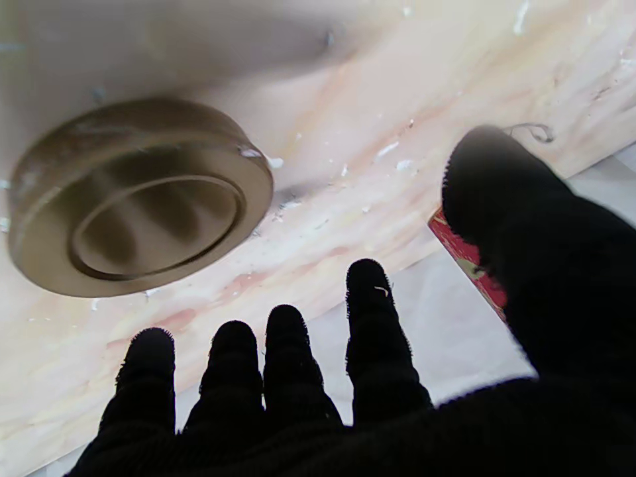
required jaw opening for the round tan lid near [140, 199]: 80 mm
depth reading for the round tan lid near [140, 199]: 113 mm
